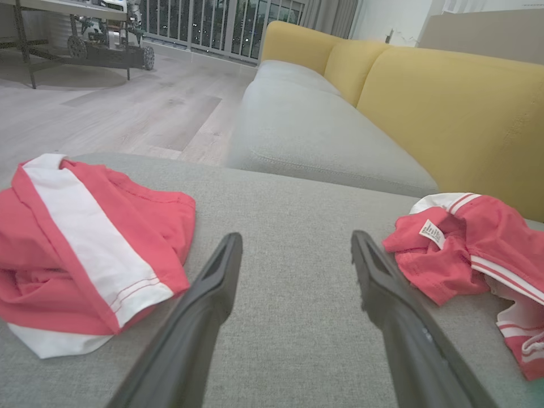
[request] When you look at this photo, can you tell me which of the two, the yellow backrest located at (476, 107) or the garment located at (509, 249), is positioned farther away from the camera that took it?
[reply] The yellow backrest.
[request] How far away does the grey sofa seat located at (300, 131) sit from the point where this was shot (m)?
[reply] Approximately 0.737 m.
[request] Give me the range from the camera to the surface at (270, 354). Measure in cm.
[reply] Approximately 20.7 cm.
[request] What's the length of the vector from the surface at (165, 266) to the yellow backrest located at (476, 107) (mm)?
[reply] Approximately 838 mm.
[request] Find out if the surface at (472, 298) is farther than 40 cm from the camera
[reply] No.
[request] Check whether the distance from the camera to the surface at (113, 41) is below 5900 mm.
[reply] Yes.
